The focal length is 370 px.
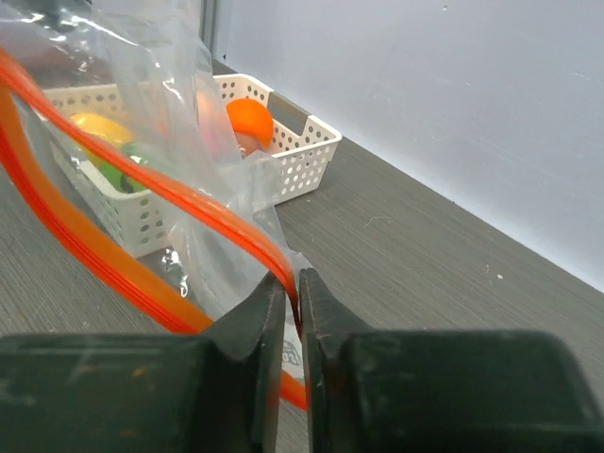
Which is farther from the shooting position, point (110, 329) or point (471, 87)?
point (471, 87)

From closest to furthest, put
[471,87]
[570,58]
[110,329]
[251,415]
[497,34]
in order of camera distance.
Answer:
1. [251,415]
2. [110,329]
3. [570,58]
4. [497,34]
5. [471,87]

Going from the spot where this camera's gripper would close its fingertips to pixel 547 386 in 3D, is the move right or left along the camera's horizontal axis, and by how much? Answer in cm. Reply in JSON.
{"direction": "right", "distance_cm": 2.3}

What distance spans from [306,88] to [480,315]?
519 millimetres

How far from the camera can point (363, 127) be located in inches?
26.24

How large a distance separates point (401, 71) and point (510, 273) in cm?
34.7

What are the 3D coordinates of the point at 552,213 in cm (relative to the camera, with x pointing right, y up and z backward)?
(36.2, 2.4, -51.9)

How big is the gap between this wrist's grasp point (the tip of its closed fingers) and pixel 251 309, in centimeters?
5.2

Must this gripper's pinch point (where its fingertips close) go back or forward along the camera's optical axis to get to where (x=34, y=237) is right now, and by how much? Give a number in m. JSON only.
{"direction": "forward", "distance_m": 0.198}

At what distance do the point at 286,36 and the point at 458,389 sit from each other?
782 mm

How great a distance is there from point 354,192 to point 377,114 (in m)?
0.19

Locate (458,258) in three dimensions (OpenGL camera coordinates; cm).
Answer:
(20.7, -3.5, -47.5)

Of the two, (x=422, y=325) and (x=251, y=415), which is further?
(x=422, y=325)

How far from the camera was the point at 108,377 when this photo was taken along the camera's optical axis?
0.104 ft

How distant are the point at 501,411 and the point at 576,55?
57.5 cm

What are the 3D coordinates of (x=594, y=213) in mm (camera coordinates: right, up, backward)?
(396, 23, -488)

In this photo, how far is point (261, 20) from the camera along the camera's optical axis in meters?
0.73

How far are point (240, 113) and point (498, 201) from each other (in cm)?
40.4

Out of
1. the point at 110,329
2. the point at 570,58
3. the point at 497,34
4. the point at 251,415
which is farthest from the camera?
the point at 497,34

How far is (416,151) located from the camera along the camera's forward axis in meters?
0.62

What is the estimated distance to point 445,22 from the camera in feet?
1.72

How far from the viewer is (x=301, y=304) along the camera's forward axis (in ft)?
0.38

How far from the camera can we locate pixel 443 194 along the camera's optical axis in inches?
24.16

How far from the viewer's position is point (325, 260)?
1.359 feet

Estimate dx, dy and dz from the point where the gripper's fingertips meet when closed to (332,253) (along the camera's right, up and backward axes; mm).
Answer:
(43, -8, -277)

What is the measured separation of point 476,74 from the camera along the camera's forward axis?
52.2cm

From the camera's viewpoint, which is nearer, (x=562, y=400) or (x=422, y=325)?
(x=562, y=400)
